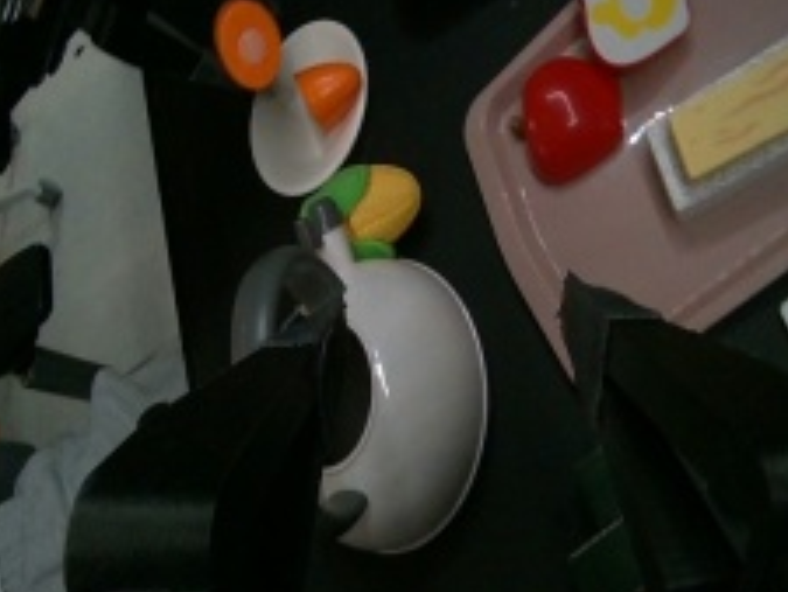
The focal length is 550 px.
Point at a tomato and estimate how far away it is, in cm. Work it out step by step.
Location: (572, 117)
Endpoints: (520, 120), (621, 120)
Size in pixels = 621 − 520 = 101 px
True size ≈ 5.2 cm
Distance from the camera = focal length × true size ÷ size in pixels = 550 × 5.2 ÷ 101 = 28.3 cm
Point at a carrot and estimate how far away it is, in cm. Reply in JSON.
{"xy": [323, 89], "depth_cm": 37.1}
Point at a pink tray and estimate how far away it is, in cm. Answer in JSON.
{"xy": [768, 222], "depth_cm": 25.0}
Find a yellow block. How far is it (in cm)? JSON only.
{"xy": [768, 99], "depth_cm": 23.0}
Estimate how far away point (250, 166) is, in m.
0.412
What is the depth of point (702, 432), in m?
0.084
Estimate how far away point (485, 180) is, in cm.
31.4
